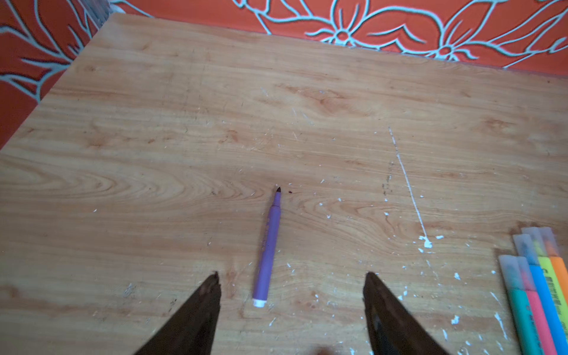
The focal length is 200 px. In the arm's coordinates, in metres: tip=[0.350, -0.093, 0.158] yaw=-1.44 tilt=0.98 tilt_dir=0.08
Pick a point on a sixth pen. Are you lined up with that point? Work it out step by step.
Sixth pen: pixel (268, 245)
Spot straight below the gripper: (276, 288)
Error right in the image ≈ -0.010 m
Error up in the image ≈ 0.039 m
Image right, in the arm's axes = (cos(yaw), sin(yaw)) = (cos(-1.44), sin(-1.44)) = (0.130, -0.991)
Image up, in the arm's axes = (-sin(yaw), cos(yaw)) = (0.991, 0.130)
Move = error right × image right + error up × image up = -0.010 × (0.130, -0.991) + 0.039 × (0.991, 0.130) = (0.037, 0.015) m
Goal = tip + move = (0.350, -0.093) + (0.037, 0.015) = (0.387, -0.078) m
Length of the move = √(0.037² + 0.015²) = 0.040 m
Lined up (within 0.02 m)? 0.040 ≥ 0.02, so no
